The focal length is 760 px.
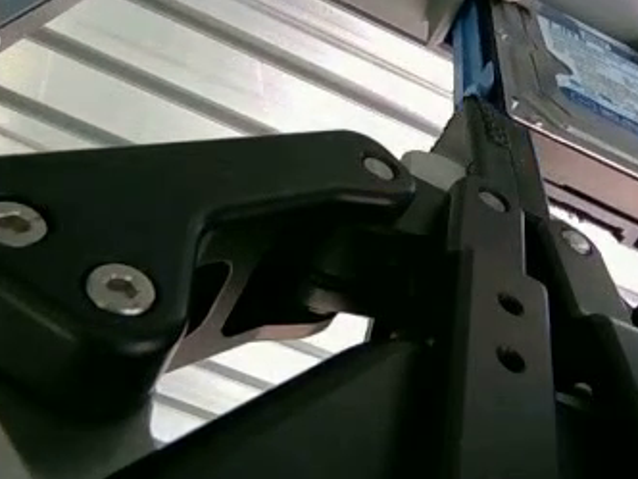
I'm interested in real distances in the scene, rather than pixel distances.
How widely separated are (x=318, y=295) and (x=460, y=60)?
174 millimetres

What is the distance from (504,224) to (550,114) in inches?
4.24

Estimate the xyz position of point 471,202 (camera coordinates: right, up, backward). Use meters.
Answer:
(0.023, 0.006, -0.115)

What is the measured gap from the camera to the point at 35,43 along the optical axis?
1.241 feet

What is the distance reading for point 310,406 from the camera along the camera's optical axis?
0.08 metres

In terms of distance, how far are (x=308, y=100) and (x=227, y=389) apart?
19.9 centimetres

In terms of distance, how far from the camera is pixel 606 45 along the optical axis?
0.30 metres

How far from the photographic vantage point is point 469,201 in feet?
0.38

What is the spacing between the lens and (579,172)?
203 mm

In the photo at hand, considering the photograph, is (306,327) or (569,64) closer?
(306,327)

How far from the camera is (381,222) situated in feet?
0.37

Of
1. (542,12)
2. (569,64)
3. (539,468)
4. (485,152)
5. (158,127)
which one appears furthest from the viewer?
(158,127)

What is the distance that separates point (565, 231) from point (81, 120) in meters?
0.32

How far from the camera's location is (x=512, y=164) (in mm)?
137

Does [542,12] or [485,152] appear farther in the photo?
[542,12]

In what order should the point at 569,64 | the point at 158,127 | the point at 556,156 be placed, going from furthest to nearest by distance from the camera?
1. the point at 158,127
2. the point at 569,64
3. the point at 556,156

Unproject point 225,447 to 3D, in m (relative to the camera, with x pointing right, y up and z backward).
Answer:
(-0.008, -0.018, -0.070)

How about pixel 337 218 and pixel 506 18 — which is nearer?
pixel 337 218

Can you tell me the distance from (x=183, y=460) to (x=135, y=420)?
0.01 meters

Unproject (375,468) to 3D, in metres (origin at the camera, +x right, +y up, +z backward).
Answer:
(0.006, -0.022, -0.073)

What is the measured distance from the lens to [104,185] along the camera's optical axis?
0.09 metres

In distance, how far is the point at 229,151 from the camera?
104 millimetres
